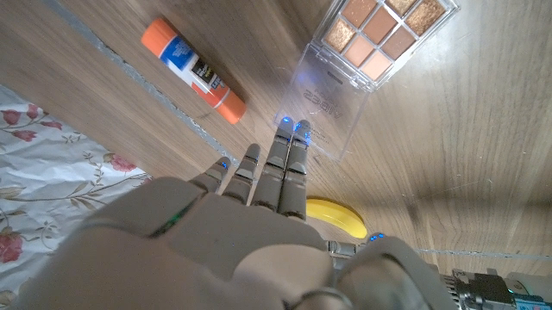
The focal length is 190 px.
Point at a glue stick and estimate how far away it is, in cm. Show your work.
Pixel: (164, 42)
Opposite edges: (185, 81), (204, 63)
Span in pixels = √((204 - 185)² + (81 - 63)²) = 26 px
True span ≈ 2.4 cm
Distance from the camera = focal length × true span / span in pixels = 190 × 2.4 / 26 = 17.5 cm
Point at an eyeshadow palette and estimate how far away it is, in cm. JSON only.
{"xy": [373, 31], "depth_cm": 14.6}
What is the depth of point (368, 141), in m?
0.23
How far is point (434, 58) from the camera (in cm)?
15.2
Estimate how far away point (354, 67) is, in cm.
16.8
